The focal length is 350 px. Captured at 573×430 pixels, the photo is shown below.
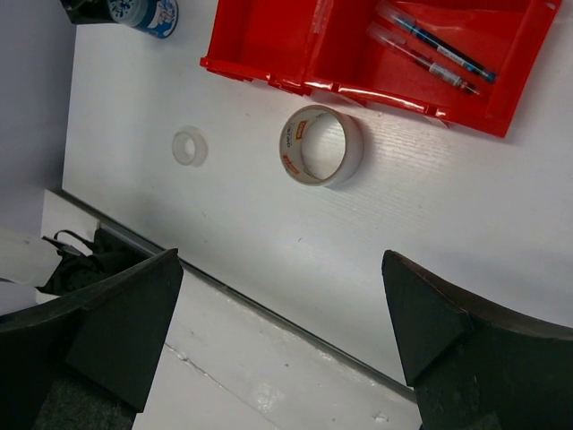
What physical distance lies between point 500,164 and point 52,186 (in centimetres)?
82.5

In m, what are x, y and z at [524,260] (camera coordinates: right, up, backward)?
(0.212, -0.044, -0.321)

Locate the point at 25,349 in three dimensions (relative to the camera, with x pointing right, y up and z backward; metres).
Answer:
(-0.050, -0.025, -0.064)

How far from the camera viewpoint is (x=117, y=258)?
1.900 ft

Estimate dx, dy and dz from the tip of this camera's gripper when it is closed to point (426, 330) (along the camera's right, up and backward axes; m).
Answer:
(0.043, -0.014, 0.050)

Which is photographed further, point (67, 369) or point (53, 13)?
point (53, 13)

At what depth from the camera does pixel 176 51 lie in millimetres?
518

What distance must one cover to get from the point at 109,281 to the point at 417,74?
1.126 feet

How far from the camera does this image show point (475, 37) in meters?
0.322

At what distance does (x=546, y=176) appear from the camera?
1.008 ft

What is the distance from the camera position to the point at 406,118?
36.2 centimetres

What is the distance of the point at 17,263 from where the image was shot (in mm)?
436

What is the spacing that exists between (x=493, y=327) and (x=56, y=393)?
0.298 ft

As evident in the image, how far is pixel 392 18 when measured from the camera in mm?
352

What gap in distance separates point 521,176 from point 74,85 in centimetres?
74.3

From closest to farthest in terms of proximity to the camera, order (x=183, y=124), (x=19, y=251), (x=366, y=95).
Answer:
(x=366, y=95) < (x=19, y=251) < (x=183, y=124)

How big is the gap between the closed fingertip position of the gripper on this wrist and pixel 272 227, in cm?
31.1

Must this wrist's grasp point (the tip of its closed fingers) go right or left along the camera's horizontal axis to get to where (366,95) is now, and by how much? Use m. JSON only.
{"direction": "right", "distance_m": 0.068}

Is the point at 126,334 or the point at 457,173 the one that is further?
the point at 457,173

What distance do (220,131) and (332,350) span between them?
32.5cm

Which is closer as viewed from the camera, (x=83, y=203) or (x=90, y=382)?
(x=90, y=382)

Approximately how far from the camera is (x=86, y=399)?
3.25 inches

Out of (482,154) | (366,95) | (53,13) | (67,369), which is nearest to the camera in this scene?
(67,369)

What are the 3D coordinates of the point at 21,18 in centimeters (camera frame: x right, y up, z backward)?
(-48.2, 34.2, -61.5)

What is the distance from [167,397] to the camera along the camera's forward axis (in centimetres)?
60.4

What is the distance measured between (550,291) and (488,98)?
7.23 inches

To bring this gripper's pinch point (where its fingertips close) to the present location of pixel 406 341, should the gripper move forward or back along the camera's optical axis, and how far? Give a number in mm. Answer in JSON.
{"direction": "back", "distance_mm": 32}
